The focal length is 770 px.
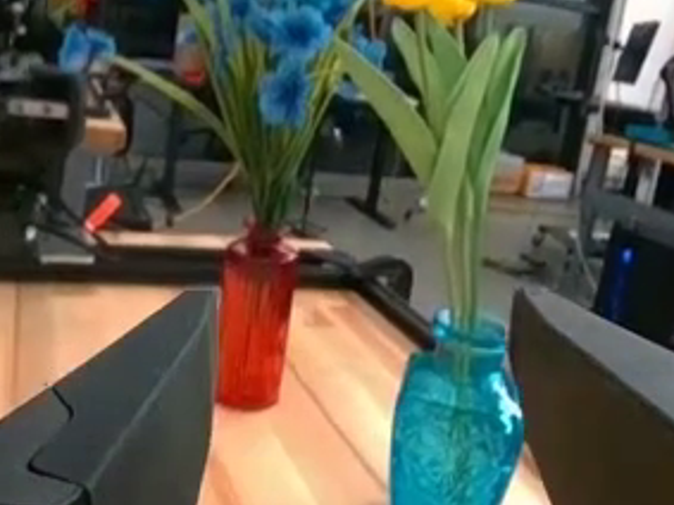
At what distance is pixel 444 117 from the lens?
1.282ft

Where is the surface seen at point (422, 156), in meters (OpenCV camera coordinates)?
(0.043, -0.049, 0.388)

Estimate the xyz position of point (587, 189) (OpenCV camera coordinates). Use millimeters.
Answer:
(1265, -326, 3954)

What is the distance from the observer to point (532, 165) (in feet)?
19.322

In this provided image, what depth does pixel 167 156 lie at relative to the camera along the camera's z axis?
4622 millimetres

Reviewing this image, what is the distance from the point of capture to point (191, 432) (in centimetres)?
8.6

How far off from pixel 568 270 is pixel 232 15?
3.952m

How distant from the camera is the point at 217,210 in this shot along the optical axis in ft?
14.248

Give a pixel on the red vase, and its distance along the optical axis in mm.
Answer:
(253, 313), 542 mm

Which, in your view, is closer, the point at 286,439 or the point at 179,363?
the point at 179,363

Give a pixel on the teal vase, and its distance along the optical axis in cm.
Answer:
[456, 437], 40.2 cm

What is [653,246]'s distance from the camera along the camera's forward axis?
3.283 meters

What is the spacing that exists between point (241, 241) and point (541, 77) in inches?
218.66

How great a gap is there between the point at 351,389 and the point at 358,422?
5.3 cm

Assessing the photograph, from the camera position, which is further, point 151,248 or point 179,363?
point 151,248

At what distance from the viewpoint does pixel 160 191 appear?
4.499 m

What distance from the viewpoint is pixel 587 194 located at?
12.969ft

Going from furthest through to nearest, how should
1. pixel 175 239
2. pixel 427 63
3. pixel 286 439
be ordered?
pixel 175 239 > pixel 286 439 > pixel 427 63

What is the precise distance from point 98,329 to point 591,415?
1.984 ft
